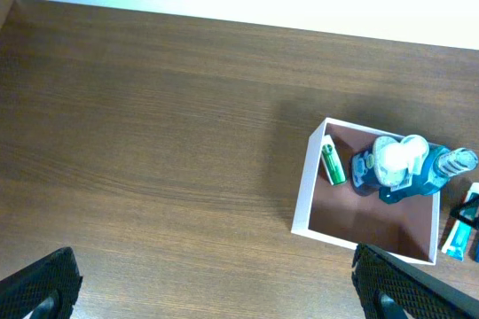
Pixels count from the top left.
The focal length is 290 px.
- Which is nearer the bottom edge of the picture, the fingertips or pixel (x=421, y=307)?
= Pixel (x=421, y=307).
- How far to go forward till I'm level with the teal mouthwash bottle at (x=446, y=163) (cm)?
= 26.9
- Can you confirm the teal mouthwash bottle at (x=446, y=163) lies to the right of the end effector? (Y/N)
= Y.
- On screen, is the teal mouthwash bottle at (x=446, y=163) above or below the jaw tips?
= Above.
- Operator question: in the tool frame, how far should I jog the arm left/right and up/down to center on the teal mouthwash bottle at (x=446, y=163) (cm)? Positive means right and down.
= [29.9, 9.9]
